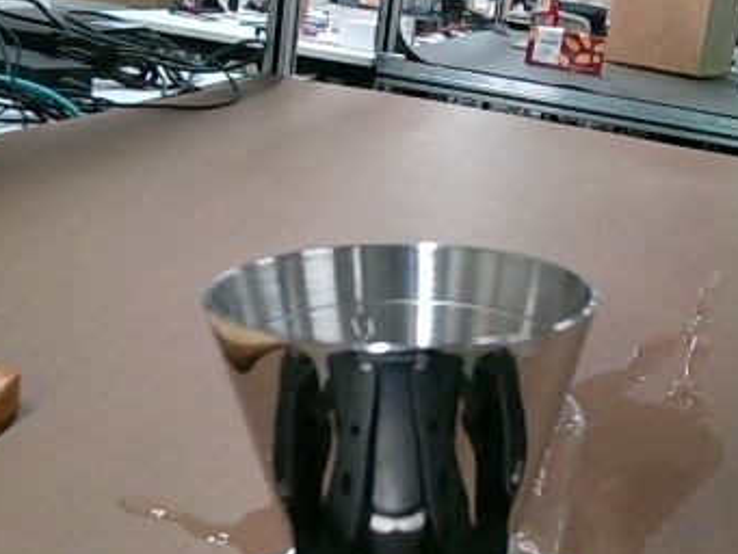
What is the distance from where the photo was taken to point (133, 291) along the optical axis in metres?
0.472

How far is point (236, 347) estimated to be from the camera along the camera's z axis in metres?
0.100

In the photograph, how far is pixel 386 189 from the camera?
74.2 cm

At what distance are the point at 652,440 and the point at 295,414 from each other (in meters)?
0.316

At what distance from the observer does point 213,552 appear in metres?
0.281

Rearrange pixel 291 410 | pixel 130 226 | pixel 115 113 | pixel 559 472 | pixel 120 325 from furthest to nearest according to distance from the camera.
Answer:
1. pixel 115 113
2. pixel 130 226
3. pixel 120 325
4. pixel 559 472
5. pixel 291 410

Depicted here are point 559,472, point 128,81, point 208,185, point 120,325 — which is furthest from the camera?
point 128,81

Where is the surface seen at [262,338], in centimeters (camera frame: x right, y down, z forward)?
(-1.1, 0.7, 9.6)

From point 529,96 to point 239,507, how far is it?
5.101 ft

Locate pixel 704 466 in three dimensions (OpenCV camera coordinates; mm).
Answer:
(146, 83, 357)

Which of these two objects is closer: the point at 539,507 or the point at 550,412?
the point at 550,412

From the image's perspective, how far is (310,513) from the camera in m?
0.095

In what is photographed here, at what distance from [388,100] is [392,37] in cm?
66.9

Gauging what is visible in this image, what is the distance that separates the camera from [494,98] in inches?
69.06

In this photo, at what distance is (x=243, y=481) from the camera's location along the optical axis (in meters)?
0.319

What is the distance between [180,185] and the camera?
678 millimetres

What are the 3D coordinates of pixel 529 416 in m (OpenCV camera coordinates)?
(0.019, 0.016, 0.096)

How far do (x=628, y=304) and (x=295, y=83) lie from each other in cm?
84.3

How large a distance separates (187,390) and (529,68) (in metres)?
1.896

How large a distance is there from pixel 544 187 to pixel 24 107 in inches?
20.44

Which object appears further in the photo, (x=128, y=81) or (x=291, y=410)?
(x=128, y=81)

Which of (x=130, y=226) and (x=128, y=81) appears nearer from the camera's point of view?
(x=130, y=226)

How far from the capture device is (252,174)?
73.3 centimetres
